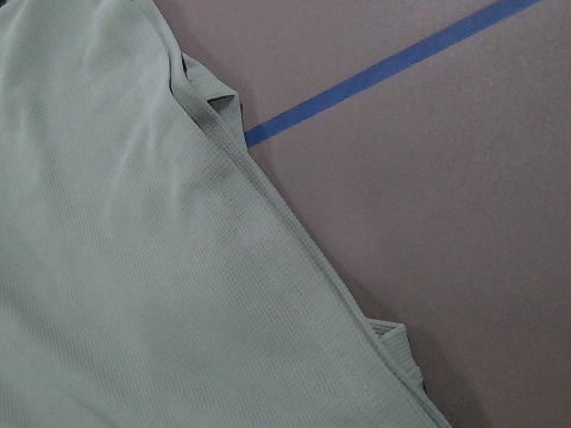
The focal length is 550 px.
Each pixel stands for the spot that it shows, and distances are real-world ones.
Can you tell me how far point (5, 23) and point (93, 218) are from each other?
0.625ft

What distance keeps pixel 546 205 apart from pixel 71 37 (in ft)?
1.035

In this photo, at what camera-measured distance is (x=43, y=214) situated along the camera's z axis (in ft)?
1.124

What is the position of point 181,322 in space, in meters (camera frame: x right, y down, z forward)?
(-0.055, 0.057, 0.289)

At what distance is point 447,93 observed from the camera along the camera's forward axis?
264mm

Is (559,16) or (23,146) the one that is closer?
(559,16)

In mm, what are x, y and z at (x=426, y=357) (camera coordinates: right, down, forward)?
(62, 63, 241)

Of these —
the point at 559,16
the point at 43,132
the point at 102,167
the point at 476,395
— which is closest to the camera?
the point at 476,395

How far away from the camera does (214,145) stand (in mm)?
297

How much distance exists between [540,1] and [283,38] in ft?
0.425

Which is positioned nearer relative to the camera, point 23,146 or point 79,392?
point 79,392

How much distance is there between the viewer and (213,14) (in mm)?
331

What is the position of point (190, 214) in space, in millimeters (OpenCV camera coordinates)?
(-51, 0, 298)

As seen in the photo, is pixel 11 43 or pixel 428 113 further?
pixel 11 43

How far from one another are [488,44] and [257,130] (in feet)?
0.403

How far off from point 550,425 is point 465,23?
18.5 cm

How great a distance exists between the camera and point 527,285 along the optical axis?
0.232 metres

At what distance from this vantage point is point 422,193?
10.16 inches

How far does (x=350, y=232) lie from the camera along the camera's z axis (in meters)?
0.268

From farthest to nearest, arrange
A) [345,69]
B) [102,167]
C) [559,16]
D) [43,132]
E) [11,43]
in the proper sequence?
[11,43] > [43,132] > [102,167] > [345,69] > [559,16]

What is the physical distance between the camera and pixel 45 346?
0.321m

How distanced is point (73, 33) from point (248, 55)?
0.142m

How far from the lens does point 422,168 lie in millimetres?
261
